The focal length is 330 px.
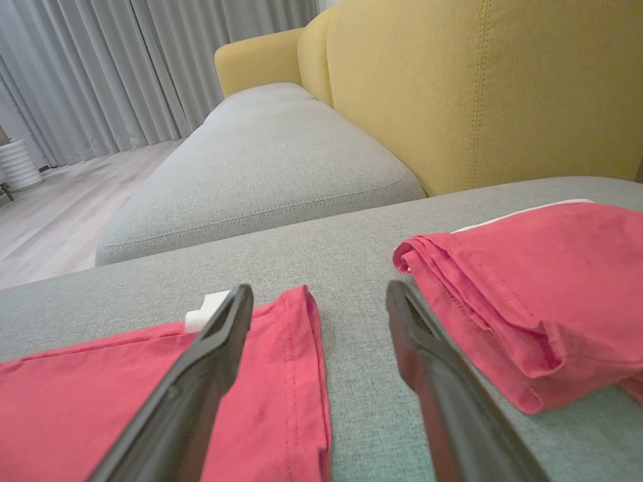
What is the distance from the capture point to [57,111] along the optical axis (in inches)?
123.22

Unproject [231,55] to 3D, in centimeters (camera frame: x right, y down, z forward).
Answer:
(-65.9, -135.3, 248.6)

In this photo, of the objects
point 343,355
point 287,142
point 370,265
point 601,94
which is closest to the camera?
point 343,355

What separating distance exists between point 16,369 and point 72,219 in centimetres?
193.2

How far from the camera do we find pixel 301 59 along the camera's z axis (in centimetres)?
222.7

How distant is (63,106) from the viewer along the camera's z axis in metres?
3.120

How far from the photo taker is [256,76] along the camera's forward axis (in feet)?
8.298

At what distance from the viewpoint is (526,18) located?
39.1 centimetres

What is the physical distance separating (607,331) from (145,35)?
382.9 centimetres

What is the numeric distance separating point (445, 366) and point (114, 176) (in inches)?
114.22

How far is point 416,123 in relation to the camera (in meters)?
0.580

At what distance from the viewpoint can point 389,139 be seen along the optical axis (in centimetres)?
73.0

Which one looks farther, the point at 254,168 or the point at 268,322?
the point at 254,168

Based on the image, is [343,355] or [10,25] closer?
[343,355]

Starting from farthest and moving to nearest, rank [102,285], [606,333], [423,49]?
[423,49] → [102,285] → [606,333]

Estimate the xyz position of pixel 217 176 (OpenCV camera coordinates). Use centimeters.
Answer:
(-18.8, -11.6, 60.1)

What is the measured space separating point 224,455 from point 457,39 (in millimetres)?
512

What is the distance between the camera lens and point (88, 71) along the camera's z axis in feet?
9.988

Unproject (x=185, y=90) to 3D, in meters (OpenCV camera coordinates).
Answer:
(-1.317, -1.454, 3.255)

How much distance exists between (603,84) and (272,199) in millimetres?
466

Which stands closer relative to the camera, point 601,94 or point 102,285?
point 102,285

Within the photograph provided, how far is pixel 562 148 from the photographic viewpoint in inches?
18.19

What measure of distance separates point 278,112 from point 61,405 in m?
1.058
